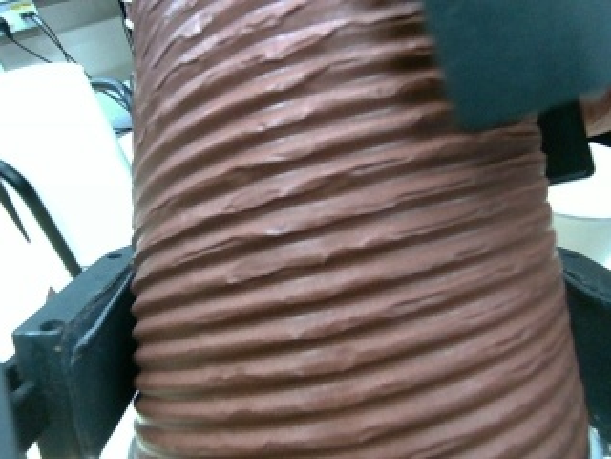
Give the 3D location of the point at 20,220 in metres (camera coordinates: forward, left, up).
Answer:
(0.237, 0.166, 0.005)

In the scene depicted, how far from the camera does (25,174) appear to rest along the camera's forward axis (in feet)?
0.64

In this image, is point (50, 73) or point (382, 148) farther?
point (50, 73)

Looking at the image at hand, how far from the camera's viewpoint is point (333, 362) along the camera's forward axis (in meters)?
0.05

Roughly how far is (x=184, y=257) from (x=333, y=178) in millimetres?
23

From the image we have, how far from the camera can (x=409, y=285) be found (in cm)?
5.0

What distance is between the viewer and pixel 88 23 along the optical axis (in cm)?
144.4

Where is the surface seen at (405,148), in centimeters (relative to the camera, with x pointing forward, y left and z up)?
(5.1, -1.2, 1.0)

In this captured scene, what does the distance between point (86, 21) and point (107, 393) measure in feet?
5.67

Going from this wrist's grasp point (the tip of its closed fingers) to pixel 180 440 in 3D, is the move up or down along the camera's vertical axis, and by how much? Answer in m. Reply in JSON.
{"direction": "down", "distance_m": 0.022}

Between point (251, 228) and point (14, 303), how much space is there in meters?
0.31

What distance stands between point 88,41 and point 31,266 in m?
1.45

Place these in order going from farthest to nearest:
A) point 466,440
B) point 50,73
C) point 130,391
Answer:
point 50,73 → point 130,391 → point 466,440

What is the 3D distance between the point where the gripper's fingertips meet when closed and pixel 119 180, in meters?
0.16

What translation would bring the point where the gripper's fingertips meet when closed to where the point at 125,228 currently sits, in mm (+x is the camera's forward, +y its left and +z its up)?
(118, 110, 8)

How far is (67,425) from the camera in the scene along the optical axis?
0.203 feet

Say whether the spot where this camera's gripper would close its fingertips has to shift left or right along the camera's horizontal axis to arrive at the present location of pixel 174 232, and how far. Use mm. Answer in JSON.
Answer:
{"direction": "left", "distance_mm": 27}

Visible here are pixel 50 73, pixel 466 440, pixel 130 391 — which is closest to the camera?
pixel 466 440

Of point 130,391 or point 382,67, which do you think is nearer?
point 382,67

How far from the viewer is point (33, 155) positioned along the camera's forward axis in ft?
0.63

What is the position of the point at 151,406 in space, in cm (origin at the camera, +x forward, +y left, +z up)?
(6.3, 2.3, -2.7)

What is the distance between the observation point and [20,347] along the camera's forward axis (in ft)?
0.20

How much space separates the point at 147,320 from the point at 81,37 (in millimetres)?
1716

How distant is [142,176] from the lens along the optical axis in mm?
67

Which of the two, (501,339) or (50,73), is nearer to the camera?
(501,339)

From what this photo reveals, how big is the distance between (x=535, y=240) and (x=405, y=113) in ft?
0.09

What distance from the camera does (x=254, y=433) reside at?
5.2 centimetres
